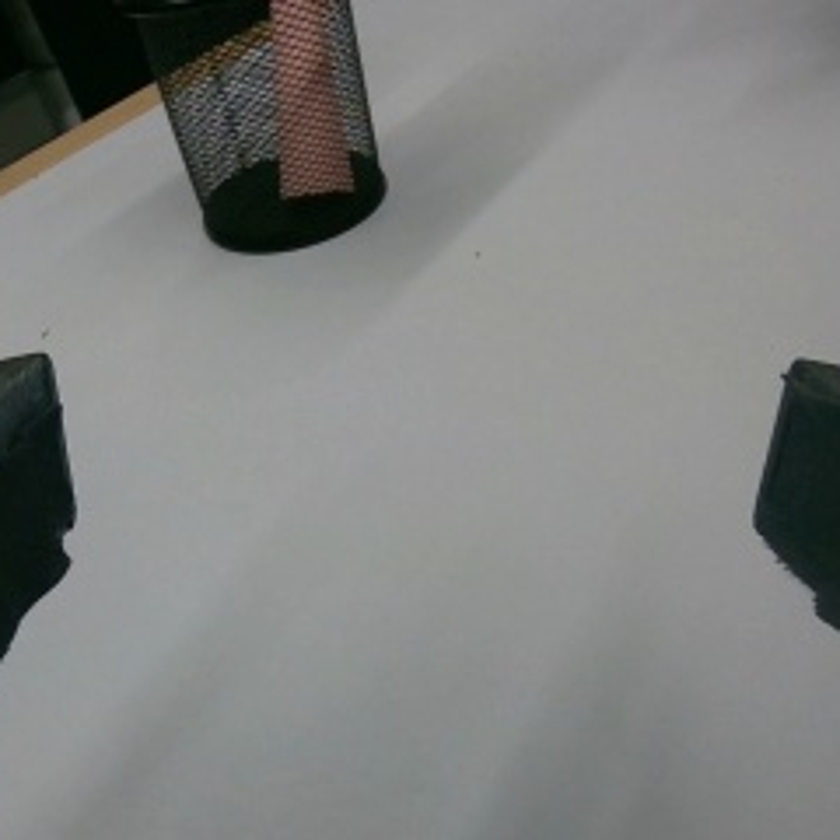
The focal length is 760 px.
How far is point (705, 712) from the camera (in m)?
0.143
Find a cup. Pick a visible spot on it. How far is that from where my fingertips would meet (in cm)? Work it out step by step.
Where the fingertips would meet: at (429, 463), depth ≈ 11.2 cm
Cup: at (278, 120), depth ≈ 28.0 cm
Forward = object depth - fingertip depth = 28.0 - 11.2 = 16.8 cm
Right of the fingertips ≈ -4.0 cm
Down from the fingertips ≈ -11.7 cm
Total distance = √(forward² + right² + down²) = √(16.8² + (-4.0)² + (-11.7)²) = 20.9 cm
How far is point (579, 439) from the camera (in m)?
0.202
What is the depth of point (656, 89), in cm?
35.7
